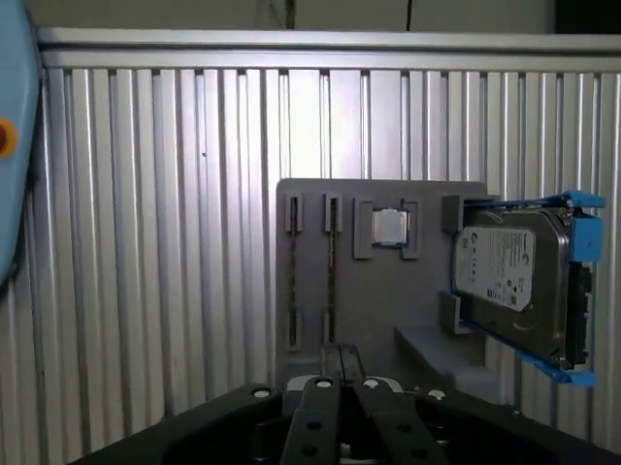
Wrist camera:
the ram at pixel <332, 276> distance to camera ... 36.3 cm.
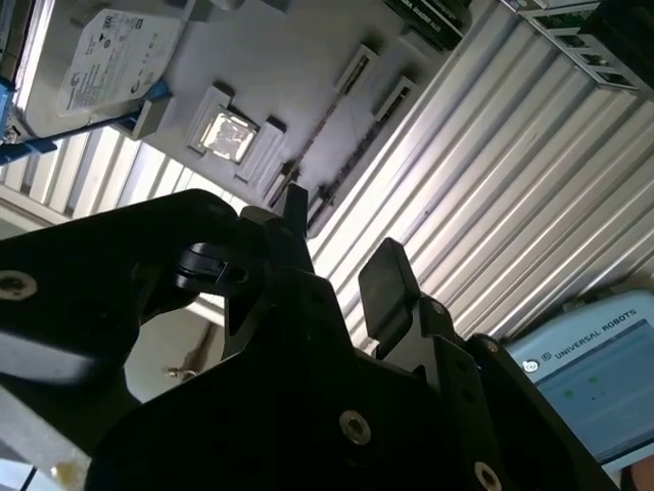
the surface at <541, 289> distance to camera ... 38.9 cm.
